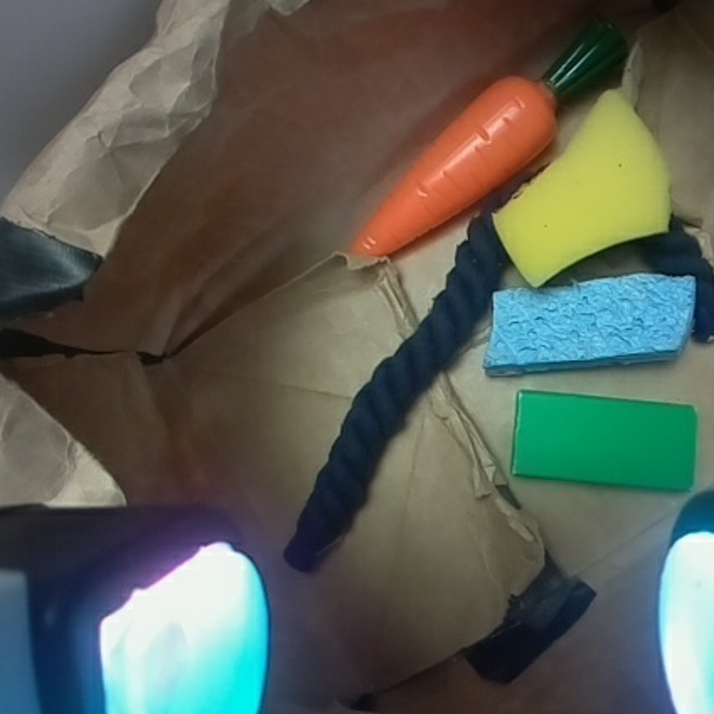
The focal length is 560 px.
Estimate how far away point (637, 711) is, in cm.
18.8
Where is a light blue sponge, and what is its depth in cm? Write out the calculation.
Pixel: (632, 319)
Edges: (492, 332), (692, 313)
Size in pixels = sqrt((692 - 492)^2 + (332 - 313)^2) = 201 px
Actual size: about 6.4 cm
Depth = focal length * actual size / size in pixels = 560 * 6.4 / 201 = 17.8 cm
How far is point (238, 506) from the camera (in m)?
0.211
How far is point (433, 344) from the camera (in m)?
0.197
